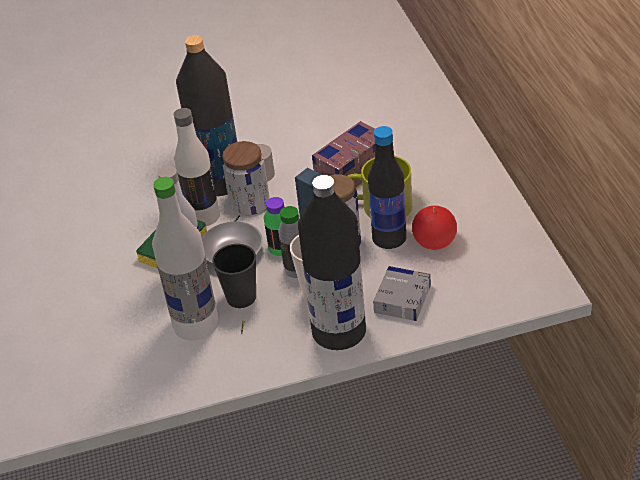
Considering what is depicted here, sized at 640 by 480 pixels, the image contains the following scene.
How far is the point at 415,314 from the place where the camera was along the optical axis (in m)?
1.823

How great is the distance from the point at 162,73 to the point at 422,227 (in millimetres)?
785

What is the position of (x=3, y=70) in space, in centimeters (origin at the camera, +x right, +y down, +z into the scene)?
(-68.6, -36.7, 247.2)

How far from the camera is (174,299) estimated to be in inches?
70.27

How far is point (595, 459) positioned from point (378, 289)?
749 millimetres

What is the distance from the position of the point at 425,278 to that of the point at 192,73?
0.526 m

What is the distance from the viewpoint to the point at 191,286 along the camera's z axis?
1765 mm

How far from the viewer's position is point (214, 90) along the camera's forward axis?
76.82 inches

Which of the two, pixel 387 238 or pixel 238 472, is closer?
pixel 387 238

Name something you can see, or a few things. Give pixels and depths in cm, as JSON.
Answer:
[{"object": "jar", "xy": [245, 178], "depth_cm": 199.1}]

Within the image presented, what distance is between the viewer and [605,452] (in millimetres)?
2247

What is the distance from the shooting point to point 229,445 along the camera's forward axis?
2.566 meters

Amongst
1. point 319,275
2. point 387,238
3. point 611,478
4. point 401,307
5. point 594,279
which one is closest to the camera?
point 319,275

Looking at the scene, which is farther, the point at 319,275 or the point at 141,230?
the point at 141,230

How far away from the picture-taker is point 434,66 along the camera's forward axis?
2348mm

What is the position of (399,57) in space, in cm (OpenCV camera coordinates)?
(16.6, -38.1, 238.2)

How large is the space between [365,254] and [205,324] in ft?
1.022

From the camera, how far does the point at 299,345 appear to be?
181.8cm
